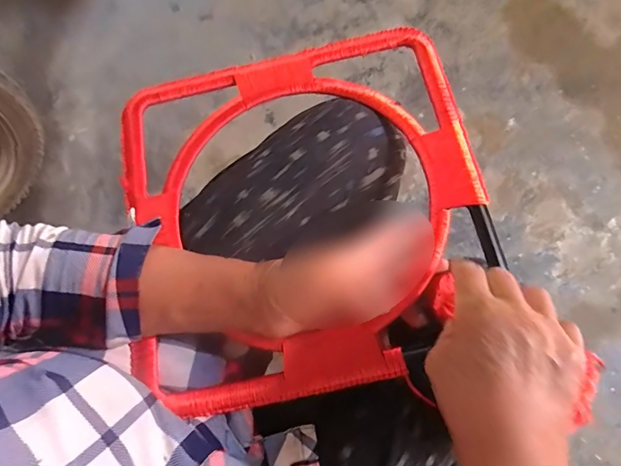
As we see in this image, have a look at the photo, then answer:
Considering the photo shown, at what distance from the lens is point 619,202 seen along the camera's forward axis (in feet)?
2.672

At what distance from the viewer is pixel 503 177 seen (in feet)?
2.752

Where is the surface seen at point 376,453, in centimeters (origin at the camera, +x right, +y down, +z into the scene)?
(5.3, 17.8, 33.0)

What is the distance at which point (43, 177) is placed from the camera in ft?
2.811

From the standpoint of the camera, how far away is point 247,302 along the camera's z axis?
1.023 ft

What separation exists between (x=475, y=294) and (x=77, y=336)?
0.292m

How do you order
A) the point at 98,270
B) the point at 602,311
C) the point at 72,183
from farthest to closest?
the point at 72,183
the point at 602,311
the point at 98,270

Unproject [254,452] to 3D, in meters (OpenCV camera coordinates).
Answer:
(-0.043, 0.171, 0.318)

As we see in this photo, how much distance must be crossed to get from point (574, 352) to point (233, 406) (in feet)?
0.819

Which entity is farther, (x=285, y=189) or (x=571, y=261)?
(x=571, y=261)

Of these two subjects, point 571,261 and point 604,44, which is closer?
point 571,261

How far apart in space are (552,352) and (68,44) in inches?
46.11

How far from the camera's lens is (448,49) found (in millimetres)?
937

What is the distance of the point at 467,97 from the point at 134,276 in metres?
0.828

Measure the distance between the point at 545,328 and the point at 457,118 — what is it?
0.729ft

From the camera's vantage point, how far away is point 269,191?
38.1 cm

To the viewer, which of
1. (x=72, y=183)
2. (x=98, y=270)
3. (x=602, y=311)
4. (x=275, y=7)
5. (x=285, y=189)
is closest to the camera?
(x=98, y=270)

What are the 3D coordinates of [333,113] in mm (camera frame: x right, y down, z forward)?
(22, -116, 400)

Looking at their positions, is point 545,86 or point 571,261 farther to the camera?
point 545,86

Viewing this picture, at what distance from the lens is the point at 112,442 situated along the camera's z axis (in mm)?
239

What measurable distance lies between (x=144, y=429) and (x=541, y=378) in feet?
0.797

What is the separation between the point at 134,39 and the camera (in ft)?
3.341

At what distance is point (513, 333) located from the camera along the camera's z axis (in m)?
0.247
